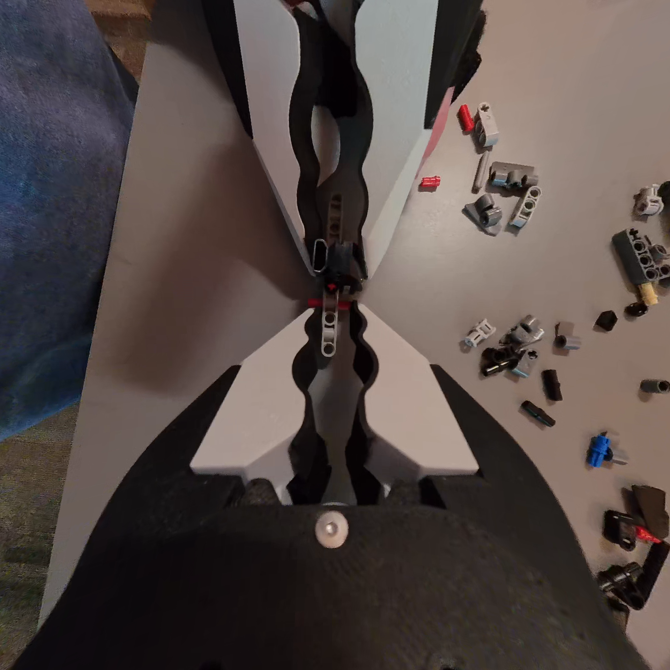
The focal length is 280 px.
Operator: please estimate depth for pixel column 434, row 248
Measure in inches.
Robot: 6.3 inches.
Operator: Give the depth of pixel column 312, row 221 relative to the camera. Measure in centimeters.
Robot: 13.3 centimeters.
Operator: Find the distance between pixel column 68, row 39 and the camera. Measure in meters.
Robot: 0.132 meters.
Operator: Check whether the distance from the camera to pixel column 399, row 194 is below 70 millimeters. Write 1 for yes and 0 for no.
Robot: 0
